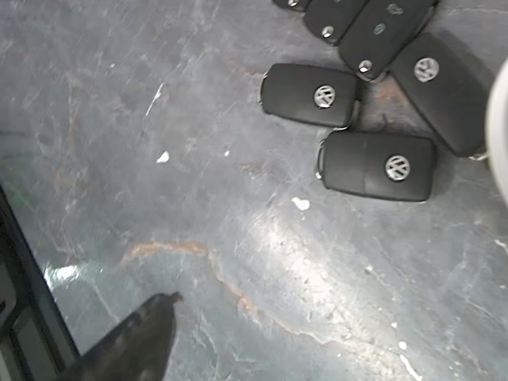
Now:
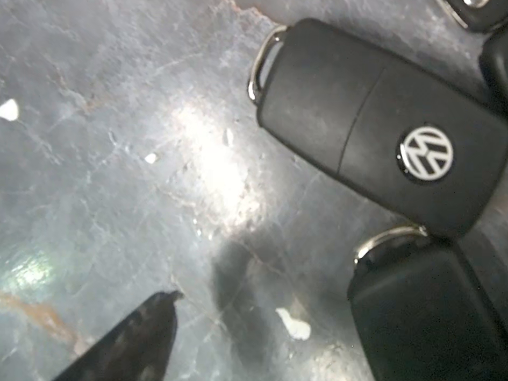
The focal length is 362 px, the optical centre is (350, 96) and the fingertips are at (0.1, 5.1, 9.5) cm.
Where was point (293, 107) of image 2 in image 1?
[273, 99]
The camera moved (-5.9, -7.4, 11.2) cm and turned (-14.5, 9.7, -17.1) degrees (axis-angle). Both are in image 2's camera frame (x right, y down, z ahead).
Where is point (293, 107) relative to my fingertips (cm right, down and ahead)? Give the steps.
In image 1: (273, 99)
Lens distortion: small
With the camera's turn undone = (273, 99) rotated by (14.5, -9.7, 17.1) degrees = (219, -31)
Parallax in y = -31 - 107 = -138 px
Pixels from centre = -31 - 96 = -127 px
Depth = (focal length × move down - pixels from centre × move ahead) / parallax = (362 × (-7.4) - (-127) × 11.2) / (-138) = (-2678.8 - (-1422.4)) / (-138) = -1256.4 / (-138) = 9.1 cm
Right of the camera = (x - centre x) × depth / focal length = (293 - 350) × 9.1 / 362 = -1.4 cm
Down from the camera = (y - centre y) × depth / focal length = (107 - 96) × 9.1 / 362 = 0.3 cm
Offset = (right, down, depth) - fingertips = (-1.4, 0.3, 9.1) - (0.1, 5.1, 9.5) = (-1.5, -4.8, -0.4) cm
Would closing now pinch that exact spot? no
